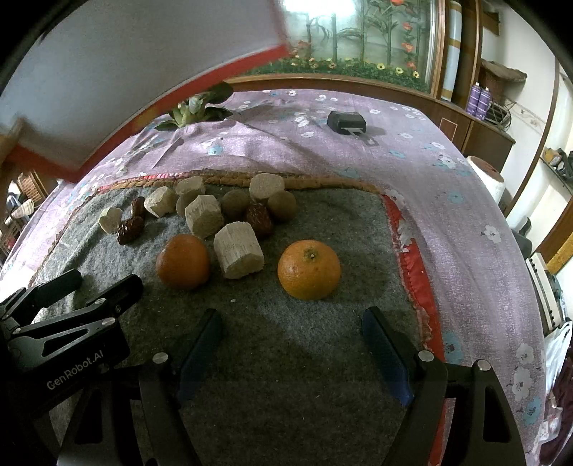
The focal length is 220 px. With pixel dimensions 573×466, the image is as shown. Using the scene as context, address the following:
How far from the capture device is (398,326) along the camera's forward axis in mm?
109

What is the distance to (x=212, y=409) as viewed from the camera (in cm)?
8.6

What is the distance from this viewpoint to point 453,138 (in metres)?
0.876

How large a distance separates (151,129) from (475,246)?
60.9 cm

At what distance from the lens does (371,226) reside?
6.01 inches

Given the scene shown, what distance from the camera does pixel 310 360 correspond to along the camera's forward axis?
0.103 metres

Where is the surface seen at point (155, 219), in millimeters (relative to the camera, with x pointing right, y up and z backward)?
(-120, 32, -172)

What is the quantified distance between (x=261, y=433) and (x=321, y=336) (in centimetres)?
6.0

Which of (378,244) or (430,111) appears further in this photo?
(430,111)

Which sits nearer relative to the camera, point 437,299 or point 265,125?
point 437,299

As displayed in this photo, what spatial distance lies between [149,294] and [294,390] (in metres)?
0.111

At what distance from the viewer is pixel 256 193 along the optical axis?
6.46 inches

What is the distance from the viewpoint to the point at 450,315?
0.111m

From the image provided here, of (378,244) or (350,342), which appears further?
(378,244)

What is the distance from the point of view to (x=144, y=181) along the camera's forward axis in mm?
206

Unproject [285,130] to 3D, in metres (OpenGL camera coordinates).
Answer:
(-0.004, 0.180, -0.285)

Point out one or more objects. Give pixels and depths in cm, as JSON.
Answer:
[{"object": "purple floral cloth", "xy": [448, 186], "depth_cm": 19.7}, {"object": "orange", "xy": [309, 270], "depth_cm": 10.7}]

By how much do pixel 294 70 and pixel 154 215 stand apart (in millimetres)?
1209
